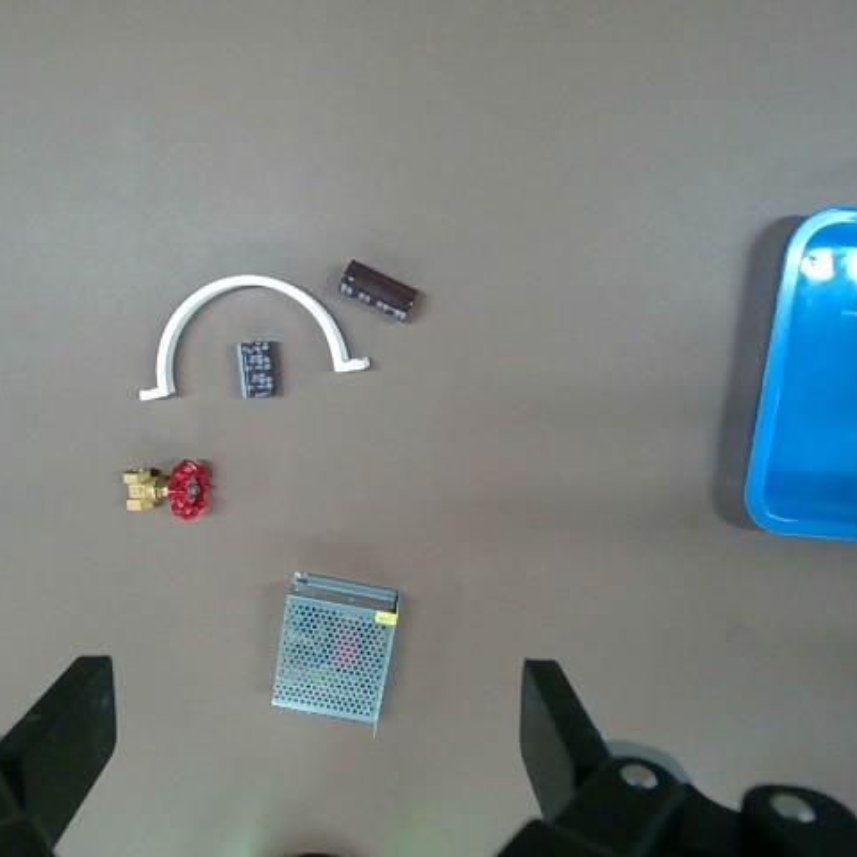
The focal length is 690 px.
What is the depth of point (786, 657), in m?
0.62
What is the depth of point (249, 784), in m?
0.69
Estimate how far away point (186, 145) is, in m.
0.58
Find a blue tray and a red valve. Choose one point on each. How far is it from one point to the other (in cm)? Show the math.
Blue tray: at (838, 468), depth: about 58.8 cm
Red valve: at (190, 486), depth: about 60.4 cm
Gap across the image: about 55.8 cm
Depth gap = 60.4 - 58.8 = 1.6 cm
Straight-line distance = sqrt(gap across the image^2 + depth gap^2) = sqrt(55.8^2 + 1.6^2) = 55.8 cm
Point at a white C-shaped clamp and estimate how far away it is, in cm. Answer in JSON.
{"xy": [166, 352], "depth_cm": 59.5}
